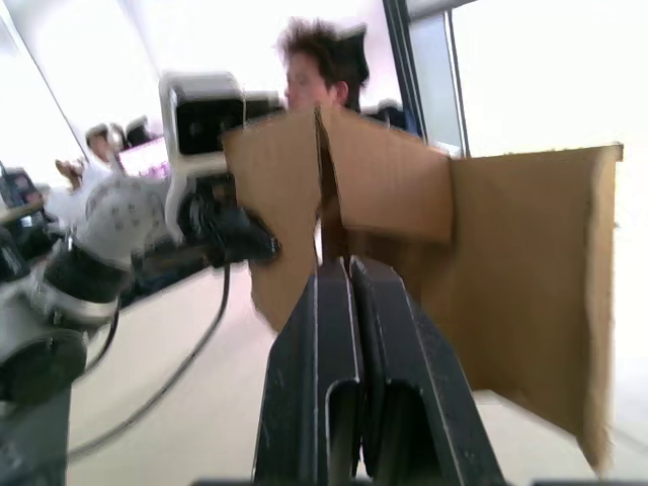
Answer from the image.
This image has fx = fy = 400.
Which has the lower depth value, the point at (x=379, y=291) or the point at (x=372, y=158)?
The point at (x=379, y=291)

Is it more than 3 inches from the camera to the point at (x=409, y=341)? Reply YES or NO.
NO

Find out if the point at (x=331, y=244) is farther than 10 inches from the camera
Reply YES or NO.
NO

When you look at this picture and think about how far things are from the camera, which would you say is nearer, the point at (x=106, y=292) or the point at (x=222, y=179)?
The point at (x=222, y=179)

More than 10 inches between the camera and the point at (x=417, y=148)? Reply YES or NO.
NO

